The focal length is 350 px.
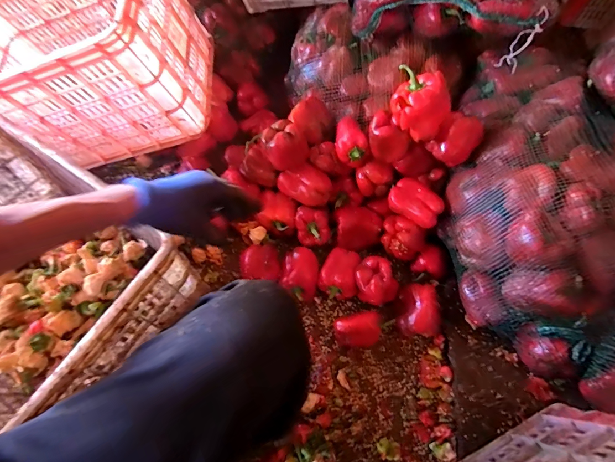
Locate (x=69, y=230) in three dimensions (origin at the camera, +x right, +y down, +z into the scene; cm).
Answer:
(-24.9, -0.1, 37.1)

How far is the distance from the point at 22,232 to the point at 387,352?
671 mm

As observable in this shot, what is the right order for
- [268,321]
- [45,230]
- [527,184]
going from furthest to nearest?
[527,184], [45,230], [268,321]

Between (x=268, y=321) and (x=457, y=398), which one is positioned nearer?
(x=268, y=321)

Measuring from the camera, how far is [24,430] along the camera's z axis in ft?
1.072

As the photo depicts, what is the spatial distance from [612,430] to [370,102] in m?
0.729

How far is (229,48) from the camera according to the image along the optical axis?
1.049 m

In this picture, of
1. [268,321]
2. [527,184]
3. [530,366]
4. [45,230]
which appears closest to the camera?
[268,321]

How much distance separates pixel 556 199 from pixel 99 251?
866 millimetres

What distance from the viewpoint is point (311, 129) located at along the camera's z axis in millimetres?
814

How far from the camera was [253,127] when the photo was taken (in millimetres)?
987

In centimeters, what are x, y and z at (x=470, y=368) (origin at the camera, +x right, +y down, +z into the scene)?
(32.7, 27.4, 71.0)

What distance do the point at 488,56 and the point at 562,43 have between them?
1.823 ft

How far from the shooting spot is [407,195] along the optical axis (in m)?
0.765

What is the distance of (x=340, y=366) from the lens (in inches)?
29.37

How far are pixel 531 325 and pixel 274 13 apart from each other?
104.4 cm

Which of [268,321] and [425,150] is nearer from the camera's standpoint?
[268,321]

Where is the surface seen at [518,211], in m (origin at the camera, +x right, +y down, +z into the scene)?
(0.373, -0.035, 0.627)

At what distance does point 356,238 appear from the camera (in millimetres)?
820

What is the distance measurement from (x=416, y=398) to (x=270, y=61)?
3.333 feet

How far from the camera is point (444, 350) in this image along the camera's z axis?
74.8cm

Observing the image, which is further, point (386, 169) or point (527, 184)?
point (386, 169)

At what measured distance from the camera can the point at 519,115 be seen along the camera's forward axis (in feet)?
2.385
